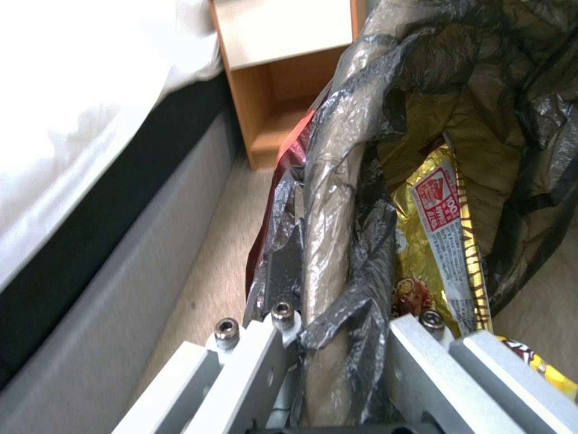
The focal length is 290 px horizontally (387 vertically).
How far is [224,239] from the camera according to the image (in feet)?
2.524

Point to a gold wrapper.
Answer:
(445, 241)

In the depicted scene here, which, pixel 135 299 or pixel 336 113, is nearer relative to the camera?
pixel 336 113

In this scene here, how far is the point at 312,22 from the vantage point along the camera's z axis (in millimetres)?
724

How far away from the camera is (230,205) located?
850 mm

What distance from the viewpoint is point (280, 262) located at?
0.388 ft

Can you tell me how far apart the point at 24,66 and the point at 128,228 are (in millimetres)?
238

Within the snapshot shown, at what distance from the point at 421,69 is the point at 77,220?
481 millimetres

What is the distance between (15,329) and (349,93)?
1.611ft

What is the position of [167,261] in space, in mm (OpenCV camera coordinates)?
(-246, 64, 609)

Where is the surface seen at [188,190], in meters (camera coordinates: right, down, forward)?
(-0.226, -0.050, 0.679)

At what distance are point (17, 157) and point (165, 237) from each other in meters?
0.288

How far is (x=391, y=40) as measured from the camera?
0.366 feet

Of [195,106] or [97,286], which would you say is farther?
[195,106]

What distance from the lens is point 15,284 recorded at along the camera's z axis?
15.04 inches

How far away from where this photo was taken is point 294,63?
103.1 cm

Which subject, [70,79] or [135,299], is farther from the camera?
[135,299]

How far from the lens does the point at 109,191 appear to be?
0.480 meters

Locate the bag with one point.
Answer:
(338, 241)
